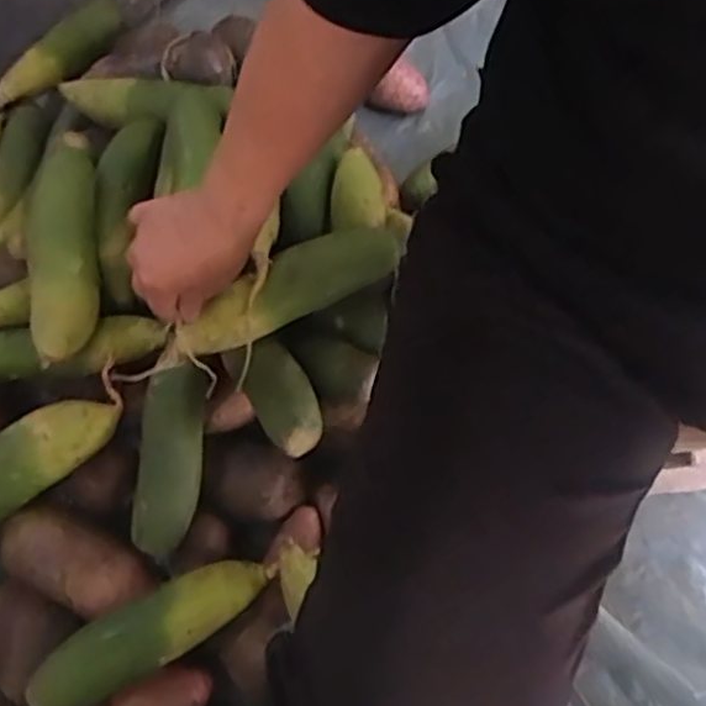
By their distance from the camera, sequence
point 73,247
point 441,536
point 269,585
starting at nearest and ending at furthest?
1. point 441,536
2. point 269,585
3. point 73,247

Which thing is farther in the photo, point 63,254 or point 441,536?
point 63,254

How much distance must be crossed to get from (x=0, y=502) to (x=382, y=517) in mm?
410

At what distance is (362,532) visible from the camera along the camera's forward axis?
36.2cm

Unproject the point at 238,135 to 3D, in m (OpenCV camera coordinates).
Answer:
(-0.070, -0.135, 0.459)

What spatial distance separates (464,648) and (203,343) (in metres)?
0.373

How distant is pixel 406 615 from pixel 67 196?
53.9 cm

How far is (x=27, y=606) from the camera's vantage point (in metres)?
0.630

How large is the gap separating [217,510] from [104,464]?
113 millimetres

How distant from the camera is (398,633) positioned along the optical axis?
33.1 centimetres

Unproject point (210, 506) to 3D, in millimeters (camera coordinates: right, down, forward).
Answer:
(-126, 138, 669)

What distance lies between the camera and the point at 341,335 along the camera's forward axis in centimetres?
68.5

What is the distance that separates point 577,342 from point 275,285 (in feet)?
1.059

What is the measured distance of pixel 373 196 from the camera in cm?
69.8

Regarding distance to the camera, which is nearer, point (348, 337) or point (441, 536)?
point (441, 536)

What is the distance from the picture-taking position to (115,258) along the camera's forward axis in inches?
28.24

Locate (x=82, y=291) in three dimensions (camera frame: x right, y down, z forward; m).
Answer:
(-0.242, -0.055, 0.674)

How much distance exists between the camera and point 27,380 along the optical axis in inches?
28.03

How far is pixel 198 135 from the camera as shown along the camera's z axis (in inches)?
25.22

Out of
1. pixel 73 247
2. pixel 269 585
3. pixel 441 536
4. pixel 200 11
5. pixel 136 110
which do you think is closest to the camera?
pixel 441 536

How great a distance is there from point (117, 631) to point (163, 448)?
149mm

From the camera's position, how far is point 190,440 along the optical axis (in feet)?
2.162
